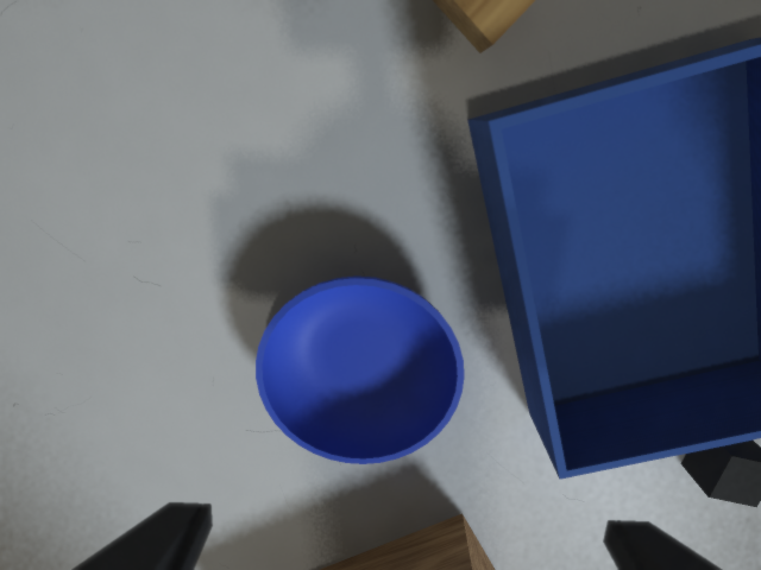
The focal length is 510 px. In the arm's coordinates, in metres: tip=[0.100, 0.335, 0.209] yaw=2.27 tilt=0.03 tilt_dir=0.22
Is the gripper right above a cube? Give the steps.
Cube: at (728, 472)
Where the gripper would land: (399, 309)
Offset right in the image ≈ 0.156 m
Offset up in the image ≈ -0.066 m
Image right, in the arm's axes = (cos(yaw), sin(yaw)) = (cos(2.27), sin(2.27)) = (-0.644, 0.765)
Image up, in the arm's axes = (-sin(yaw), cos(yaw)) = (-0.765, -0.644)
Move = offset right · image right + offset up · image up = 0.156 · (-0.644, 0.765) + (-0.066) · (-0.765, -0.644) = (-0.050, 0.162) m
New position = tip + move = (0.100, 0.335) + (-0.050, 0.162) = (0.050, 0.497) m
Length of the move = √((-0.050)² + 0.162²) = 0.170 m
Lined up (within 0.02 m)? 0.170 ≥ 0.02, so no
